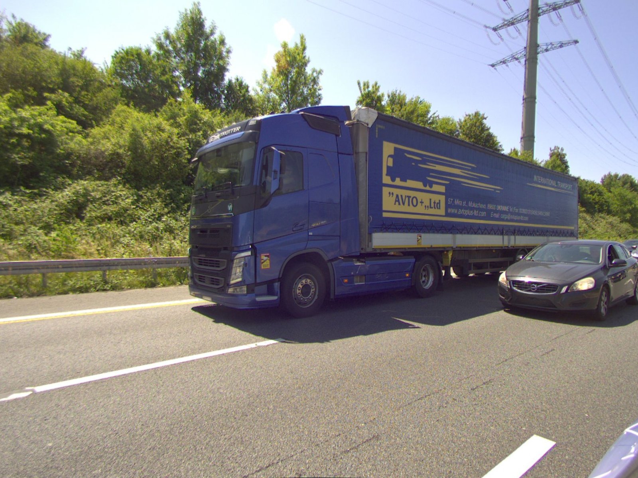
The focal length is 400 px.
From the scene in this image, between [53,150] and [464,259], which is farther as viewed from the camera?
[53,150]

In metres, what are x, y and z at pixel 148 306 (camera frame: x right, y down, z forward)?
(-3.45, 1.31, 8.04)

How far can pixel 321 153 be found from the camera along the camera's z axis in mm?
7477

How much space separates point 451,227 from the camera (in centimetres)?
1024

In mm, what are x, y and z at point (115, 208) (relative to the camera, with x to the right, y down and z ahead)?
(-7288, -1066, 14222)

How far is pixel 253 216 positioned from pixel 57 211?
986 cm

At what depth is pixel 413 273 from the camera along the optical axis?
9.11 metres

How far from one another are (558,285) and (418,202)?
132 inches

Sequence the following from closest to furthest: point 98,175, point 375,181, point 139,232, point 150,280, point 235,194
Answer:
point 235,194, point 375,181, point 150,280, point 139,232, point 98,175

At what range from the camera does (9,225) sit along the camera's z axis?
11.9 metres

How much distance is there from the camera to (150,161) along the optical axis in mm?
17052

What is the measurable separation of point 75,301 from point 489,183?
1113cm

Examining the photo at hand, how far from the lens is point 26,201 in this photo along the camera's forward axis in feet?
43.6

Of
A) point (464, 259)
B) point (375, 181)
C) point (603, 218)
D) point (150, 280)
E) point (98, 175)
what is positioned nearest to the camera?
point (375, 181)

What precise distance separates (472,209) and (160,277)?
9.23 meters

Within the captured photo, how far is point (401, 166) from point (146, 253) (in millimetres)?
9304

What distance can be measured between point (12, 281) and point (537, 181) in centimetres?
1594

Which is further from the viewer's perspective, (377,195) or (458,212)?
(458,212)

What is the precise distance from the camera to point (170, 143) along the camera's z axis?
17059 millimetres

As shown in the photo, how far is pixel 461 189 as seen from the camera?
10.5 metres

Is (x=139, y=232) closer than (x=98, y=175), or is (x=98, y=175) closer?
(x=139, y=232)

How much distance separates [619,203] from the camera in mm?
70503

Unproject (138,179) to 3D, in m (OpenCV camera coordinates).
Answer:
(-7.62, -2.42, 16.78)
